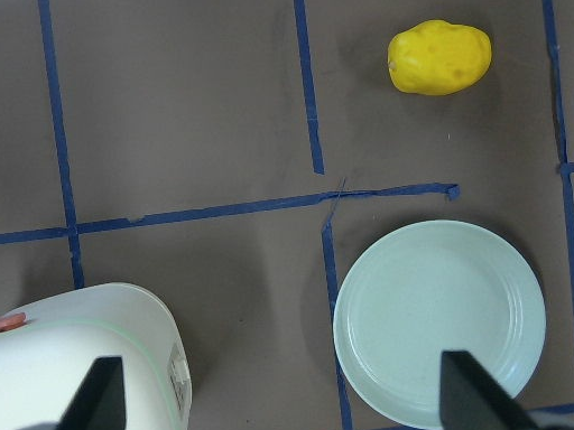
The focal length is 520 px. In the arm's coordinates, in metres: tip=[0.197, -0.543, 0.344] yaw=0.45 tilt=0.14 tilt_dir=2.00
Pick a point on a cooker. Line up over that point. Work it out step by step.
Cooker: pixel (37, 367)
Spot straight below the gripper: (253, 246)
Error right in the image ≈ -0.141 m
Error up in the image ≈ -0.054 m
Image right, in the arm's axes = (cos(yaw), sin(yaw)) = (cos(0.45), sin(0.45)) = (0.900, 0.435)
Image up, in the arm's axes = (-sin(yaw), cos(yaw)) = (-0.435, 0.900)
Move = error right × image right + error up × image up = -0.141 × (0.900, 0.435) + (-0.054) × (-0.435, 0.900) = (-0.103, -0.110) m
Target = tip + move = (0.197, -0.543) + (-0.103, -0.110) = (0.094, -0.653) m
Length of the move = √((-0.103)² + (-0.110)²) = 0.151 m
Lined up before moving (within 0.02 m)? 0.151 ≥ 0.02, so no
